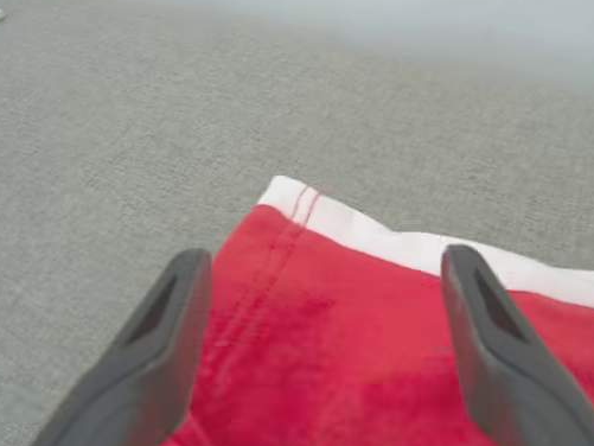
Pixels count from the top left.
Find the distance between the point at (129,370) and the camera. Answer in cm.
Approx. 8.0 centimetres
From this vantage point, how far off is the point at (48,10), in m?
Approx. 0.434 metres
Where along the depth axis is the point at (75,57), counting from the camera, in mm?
Approx. 377 millimetres
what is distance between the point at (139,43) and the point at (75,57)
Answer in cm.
Approx. 4.1 centimetres
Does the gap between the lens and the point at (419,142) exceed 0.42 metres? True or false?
False
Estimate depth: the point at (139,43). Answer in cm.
Approx. 37.9 centimetres
